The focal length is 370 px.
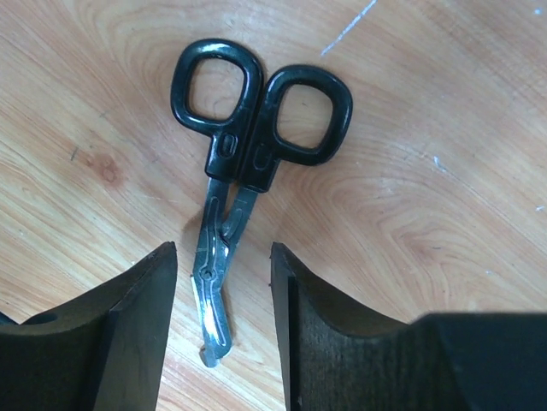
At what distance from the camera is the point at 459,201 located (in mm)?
138

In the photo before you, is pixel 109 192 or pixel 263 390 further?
pixel 263 390

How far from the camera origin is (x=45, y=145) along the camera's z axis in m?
0.144

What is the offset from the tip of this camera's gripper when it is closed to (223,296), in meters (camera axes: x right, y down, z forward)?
(-0.002, 0.023, 0.018)

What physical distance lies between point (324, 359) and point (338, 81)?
0.094m

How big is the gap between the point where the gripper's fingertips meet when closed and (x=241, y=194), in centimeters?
2.5

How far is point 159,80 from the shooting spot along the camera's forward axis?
0.426 feet

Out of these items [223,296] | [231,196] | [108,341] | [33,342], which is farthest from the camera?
[223,296]

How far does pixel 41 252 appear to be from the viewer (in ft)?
0.546

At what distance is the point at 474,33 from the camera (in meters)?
0.117

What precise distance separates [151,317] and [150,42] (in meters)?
0.092

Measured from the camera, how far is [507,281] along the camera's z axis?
0.489 ft

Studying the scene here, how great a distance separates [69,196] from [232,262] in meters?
0.077

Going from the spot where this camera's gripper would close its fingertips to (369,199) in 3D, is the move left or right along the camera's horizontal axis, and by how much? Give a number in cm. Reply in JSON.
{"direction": "right", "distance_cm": 5.6}

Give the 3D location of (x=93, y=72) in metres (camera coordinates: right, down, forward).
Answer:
(-0.067, -0.050, 0.131)

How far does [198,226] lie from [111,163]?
0.145 feet

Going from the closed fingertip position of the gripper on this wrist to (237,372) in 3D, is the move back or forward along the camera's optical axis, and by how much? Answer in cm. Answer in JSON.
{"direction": "forward", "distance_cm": 3.6}

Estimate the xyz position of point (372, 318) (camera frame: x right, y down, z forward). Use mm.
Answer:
(20, 23, 76)

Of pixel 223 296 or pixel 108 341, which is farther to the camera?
pixel 223 296

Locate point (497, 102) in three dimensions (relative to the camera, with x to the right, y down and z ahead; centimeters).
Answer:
(7.1, -3.3, 12.4)

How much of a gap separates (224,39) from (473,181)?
99 mm

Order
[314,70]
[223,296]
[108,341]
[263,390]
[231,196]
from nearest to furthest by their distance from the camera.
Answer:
1. [108,341]
2. [314,70]
3. [231,196]
4. [223,296]
5. [263,390]

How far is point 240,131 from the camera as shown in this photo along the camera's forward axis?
131mm

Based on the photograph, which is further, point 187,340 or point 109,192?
point 187,340

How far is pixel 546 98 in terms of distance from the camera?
0.401ft

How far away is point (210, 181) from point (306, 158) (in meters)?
0.038

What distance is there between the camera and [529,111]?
124 mm
